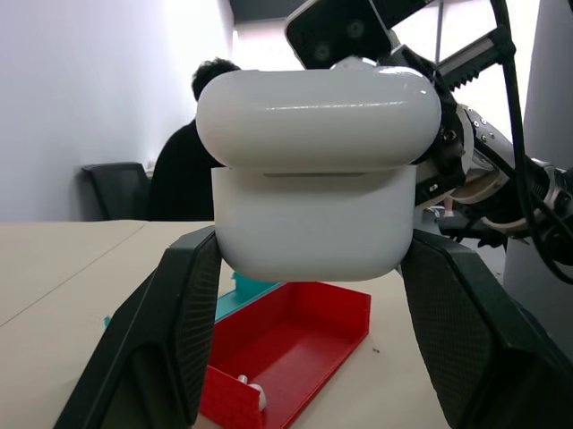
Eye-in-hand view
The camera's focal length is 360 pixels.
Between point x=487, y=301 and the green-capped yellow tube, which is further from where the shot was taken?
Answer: No green-capped yellow tube visible
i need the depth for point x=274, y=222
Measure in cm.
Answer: 8.7
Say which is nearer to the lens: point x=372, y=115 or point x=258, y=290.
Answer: point x=372, y=115
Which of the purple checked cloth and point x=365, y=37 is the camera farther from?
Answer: Purple checked cloth not visible
